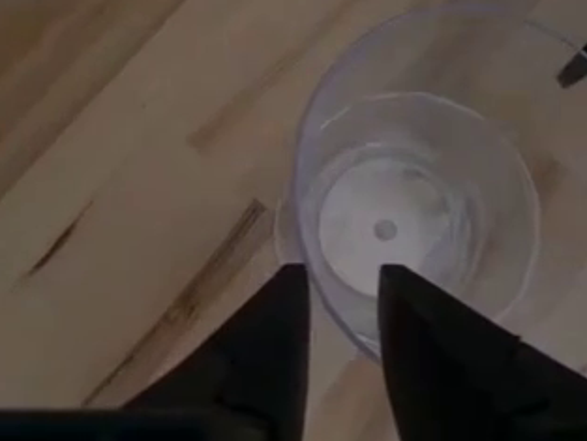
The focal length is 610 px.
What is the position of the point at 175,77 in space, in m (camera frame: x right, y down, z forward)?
(-0.038, -0.046, 0.192)

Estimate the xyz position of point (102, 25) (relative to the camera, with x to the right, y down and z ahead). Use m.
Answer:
(-0.061, -0.062, 0.191)

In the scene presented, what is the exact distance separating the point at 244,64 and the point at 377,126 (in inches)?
1.88

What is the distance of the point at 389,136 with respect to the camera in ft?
0.644

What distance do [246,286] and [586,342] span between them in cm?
11.4

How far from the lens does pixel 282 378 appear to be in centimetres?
6.9

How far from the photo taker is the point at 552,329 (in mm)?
200

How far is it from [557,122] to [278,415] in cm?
17.7

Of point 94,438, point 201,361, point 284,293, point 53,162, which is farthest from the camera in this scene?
point 53,162

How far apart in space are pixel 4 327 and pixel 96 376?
0.099ft

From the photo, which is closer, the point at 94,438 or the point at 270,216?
the point at 94,438

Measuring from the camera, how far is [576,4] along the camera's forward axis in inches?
8.45

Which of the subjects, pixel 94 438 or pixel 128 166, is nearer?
pixel 94 438

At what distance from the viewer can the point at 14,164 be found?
0.183 meters

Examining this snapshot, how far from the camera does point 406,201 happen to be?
0.194 metres

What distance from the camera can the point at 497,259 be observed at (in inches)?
7.78

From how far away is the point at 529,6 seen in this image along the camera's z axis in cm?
21.2

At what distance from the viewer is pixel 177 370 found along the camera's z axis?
0.226 ft

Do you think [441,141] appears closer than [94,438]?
No

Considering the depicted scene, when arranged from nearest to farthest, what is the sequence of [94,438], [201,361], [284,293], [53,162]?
[94,438] → [201,361] → [284,293] → [53,162]

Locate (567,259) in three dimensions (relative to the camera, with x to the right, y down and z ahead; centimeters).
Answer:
(9.2, 1.3, 20.3)

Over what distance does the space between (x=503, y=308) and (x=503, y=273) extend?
0.45 inches

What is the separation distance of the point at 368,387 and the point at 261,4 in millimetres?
128
